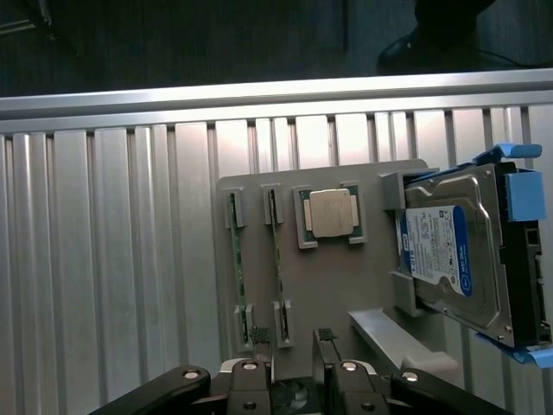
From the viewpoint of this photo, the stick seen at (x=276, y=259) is 12.6 in away.
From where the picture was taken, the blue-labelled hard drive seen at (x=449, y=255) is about 9.2 in away.
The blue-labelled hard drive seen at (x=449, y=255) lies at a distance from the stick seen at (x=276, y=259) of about 5.8 in.
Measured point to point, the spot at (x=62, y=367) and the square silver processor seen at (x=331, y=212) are 11.8 in apart.
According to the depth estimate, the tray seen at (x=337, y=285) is 12.8 in from the camera.
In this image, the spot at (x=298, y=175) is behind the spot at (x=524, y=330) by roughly 5.9 in.
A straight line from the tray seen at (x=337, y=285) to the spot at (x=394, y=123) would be 6.8 in long.
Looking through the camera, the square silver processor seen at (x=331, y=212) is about 12.4 in away.
